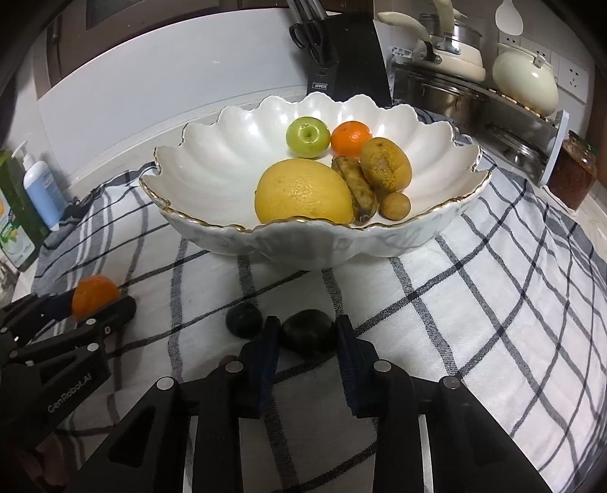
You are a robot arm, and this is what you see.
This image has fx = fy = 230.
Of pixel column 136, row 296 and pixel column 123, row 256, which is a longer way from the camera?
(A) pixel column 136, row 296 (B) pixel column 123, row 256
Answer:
B
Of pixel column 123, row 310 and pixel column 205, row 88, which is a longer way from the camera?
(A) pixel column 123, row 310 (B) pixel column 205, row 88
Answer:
B
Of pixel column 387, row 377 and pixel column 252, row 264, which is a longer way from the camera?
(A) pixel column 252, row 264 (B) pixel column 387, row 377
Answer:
A
